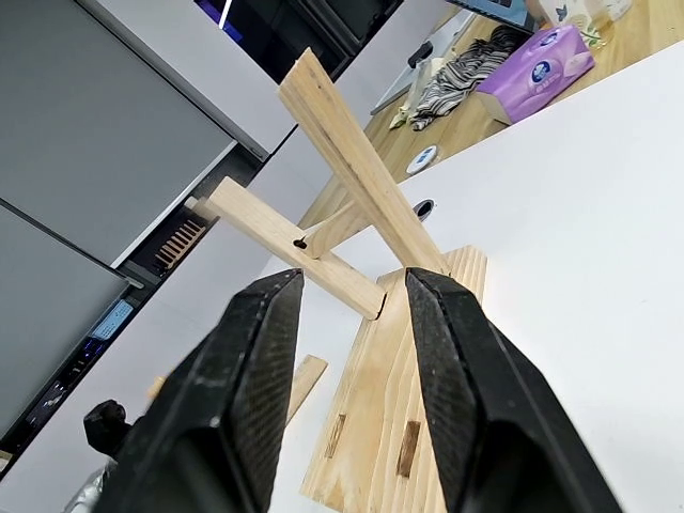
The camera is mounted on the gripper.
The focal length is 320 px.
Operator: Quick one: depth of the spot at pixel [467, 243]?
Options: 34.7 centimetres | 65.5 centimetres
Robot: 34.7 centimetres
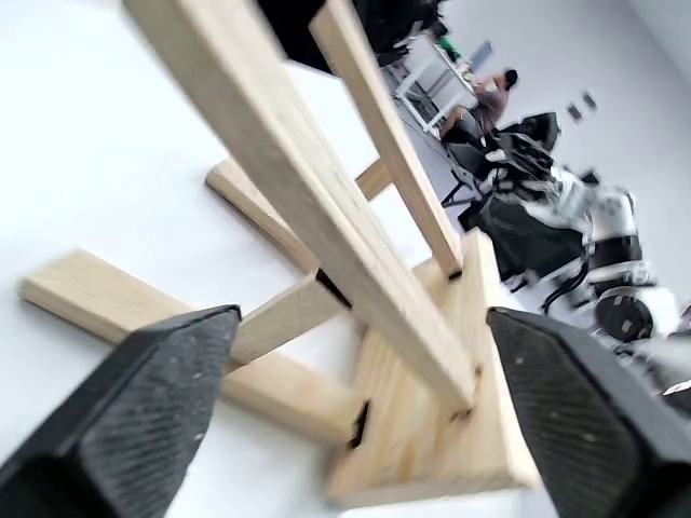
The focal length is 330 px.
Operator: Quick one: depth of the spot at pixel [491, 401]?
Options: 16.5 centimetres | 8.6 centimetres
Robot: 16.5 centimetres
